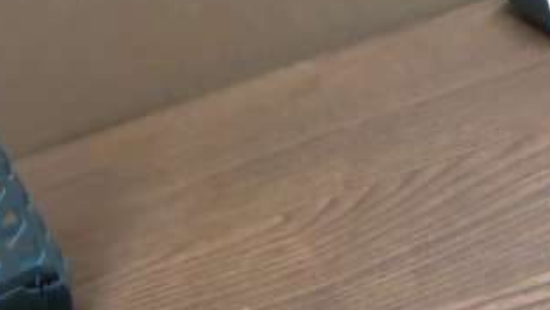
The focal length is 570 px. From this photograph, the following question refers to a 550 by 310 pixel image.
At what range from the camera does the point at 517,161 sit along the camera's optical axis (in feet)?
1.175

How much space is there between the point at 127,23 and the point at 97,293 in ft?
1.005

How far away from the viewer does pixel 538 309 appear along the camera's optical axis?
0.272 m

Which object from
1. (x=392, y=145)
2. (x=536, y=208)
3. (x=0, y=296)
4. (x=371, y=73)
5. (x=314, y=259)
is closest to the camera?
(x=0, y=296)

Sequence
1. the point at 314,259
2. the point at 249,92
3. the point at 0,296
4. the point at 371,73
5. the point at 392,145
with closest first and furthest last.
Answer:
the point at 0,296
the point at 314,259
the point at 392,145
the point at 371,73
the point at 249,92

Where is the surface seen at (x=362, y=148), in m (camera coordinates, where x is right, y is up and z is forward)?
(0.069, 0.005, 0.443)

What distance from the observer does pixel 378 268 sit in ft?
1.112

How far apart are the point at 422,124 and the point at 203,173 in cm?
19.3

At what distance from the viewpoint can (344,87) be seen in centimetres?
53.7

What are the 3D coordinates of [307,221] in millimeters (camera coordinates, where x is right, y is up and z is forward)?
(24, -45, 403)

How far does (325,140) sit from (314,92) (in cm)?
9.2

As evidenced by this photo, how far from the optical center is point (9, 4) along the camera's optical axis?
0.629 meters

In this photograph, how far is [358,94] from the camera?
0.516 m

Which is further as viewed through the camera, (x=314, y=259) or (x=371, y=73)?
(x=371, y=73)

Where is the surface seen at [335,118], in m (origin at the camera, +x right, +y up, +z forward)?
(0.054, 0.032, 0.497)

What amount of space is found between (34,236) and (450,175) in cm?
25.9

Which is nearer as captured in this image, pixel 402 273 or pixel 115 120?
pixel 402 273

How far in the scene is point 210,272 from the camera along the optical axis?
1.326 feet

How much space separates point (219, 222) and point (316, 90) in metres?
0.177

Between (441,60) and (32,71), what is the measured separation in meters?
0.444

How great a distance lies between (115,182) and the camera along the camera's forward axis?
1.856ft

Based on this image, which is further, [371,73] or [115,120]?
[115,120]

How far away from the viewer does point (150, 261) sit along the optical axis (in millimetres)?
442
